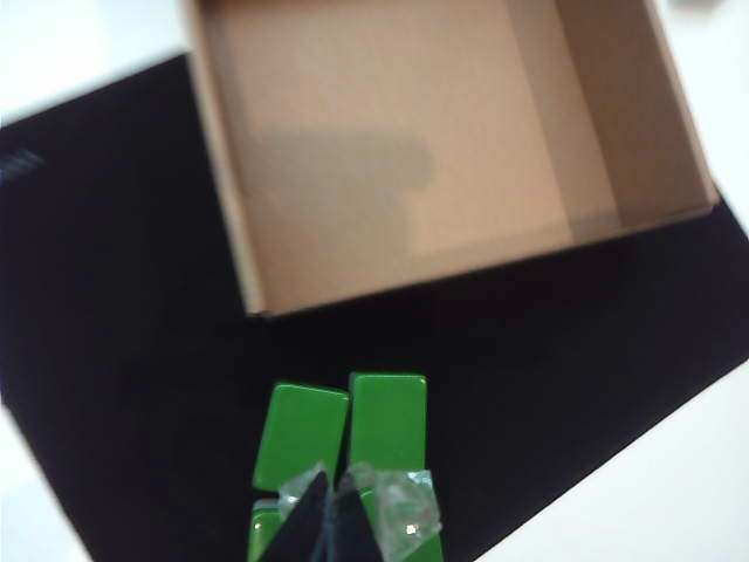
Question: How much do the fingers need to go left or right to get in line with the green tiles at 386,423?
Answer: right 9 millimeters

Question: What's the forward offset of the green tiles at 386,423 from the fingertips along the tool axis?
Answer: approx. 107 millimeters

